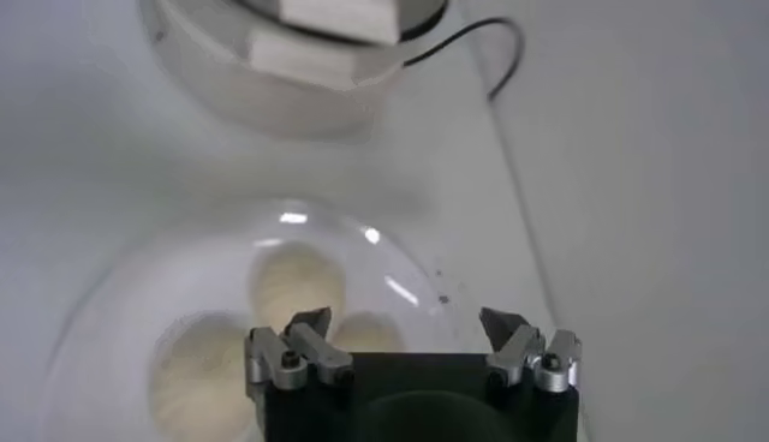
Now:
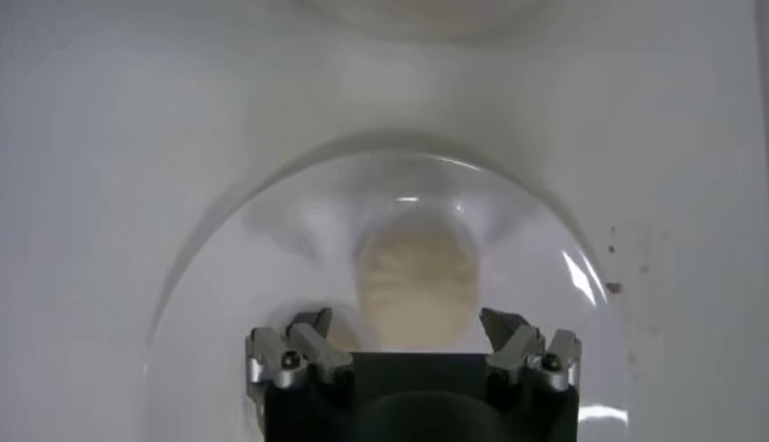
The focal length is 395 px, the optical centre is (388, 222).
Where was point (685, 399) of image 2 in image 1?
hidden
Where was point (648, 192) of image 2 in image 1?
[459, 236]
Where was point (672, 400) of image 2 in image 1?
hidden
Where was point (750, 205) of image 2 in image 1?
[523, 246]
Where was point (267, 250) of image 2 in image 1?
[177, 270]
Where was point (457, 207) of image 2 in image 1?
[327, 242]
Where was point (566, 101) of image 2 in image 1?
[400, 178]
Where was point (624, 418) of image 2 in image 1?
hidden
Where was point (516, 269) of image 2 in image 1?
[373, 287]
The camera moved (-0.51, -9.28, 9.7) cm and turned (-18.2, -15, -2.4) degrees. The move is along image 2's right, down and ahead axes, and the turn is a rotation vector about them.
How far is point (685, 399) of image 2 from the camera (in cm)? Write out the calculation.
Same point in image 1: hidden, so can't triangulate
Estimated depth ≈ 30.1 cm
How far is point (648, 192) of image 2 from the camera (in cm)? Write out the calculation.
Same point in image 1: (459, 236)
Lens distortion: small
With the camera's turn undone = (459, 236) rotated by (18.2, 15, 2.4) degrees = (582, 108)
Parallax in y = 108 − 192 = -84 px
Pixels from centre = 108 − 222 = -114 px
Depth = (focal length × move down − pixels from centre × move ahead) / parallax = (395 × (-9.28) − (-114) × 9.7) / (-84) = (-3665.6 − (-1105.8)) / (-84) = -2559.8 / (-84) = 30.5 cm
